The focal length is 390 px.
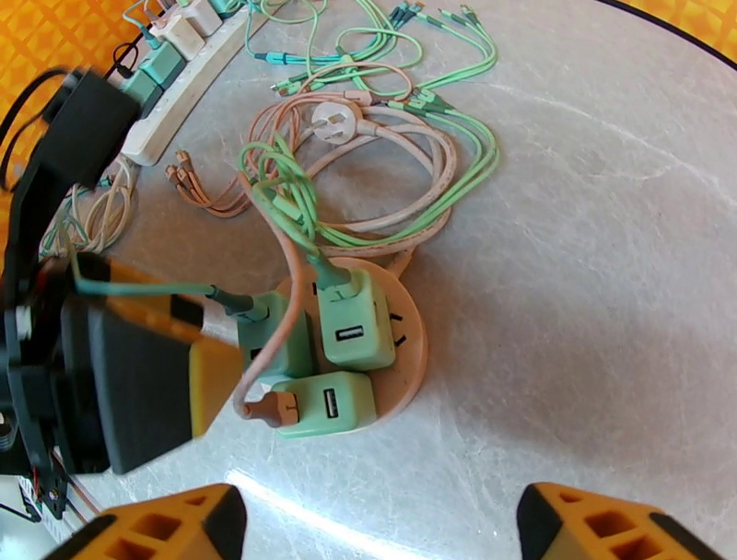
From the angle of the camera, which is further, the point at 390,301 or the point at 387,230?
the point at 387,230

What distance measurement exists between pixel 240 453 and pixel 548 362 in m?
0.207

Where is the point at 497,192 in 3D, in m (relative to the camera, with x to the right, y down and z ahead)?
(0.079, -0.074, 0.249)

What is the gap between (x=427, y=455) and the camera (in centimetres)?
21.5

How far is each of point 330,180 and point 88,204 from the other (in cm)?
31.6

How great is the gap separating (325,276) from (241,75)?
0.314 m

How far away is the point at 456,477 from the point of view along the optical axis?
208 millimetres

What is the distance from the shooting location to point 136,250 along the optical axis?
11.91 inches

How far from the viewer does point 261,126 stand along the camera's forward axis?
30.6 cm

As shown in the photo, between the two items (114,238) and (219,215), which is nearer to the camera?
(219,215)

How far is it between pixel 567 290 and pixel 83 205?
50.3 cm

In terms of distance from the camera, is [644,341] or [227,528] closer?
[227,528]

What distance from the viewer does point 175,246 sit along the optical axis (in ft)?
0.957

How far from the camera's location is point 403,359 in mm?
198

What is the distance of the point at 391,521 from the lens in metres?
0.208

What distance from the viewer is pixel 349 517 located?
0.213 meters

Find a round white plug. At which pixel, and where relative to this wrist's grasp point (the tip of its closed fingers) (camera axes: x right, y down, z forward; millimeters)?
(333, 118), offset (-39, -192, 189)

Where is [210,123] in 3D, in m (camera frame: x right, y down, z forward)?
(-0.168, -0.175, 0.324)

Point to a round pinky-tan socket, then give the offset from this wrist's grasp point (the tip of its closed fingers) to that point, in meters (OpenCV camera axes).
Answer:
[412, 355], offset (0.014, -0.021, 0.109)
